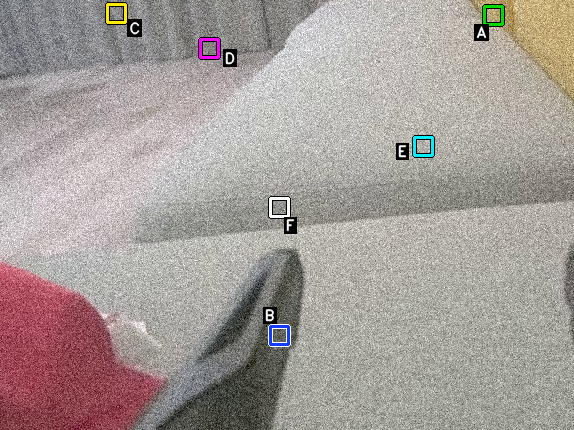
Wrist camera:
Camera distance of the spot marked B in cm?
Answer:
That's 10 cm.
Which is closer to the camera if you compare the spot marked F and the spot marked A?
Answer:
the spot marked F
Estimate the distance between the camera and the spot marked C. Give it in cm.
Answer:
Depth: 407 cm.
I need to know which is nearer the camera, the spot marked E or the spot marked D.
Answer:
The spot marked E is nearer the lens.
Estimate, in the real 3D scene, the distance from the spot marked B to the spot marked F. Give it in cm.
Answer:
approx 62 cm
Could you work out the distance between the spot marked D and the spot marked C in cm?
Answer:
The distance is about 55 cm.
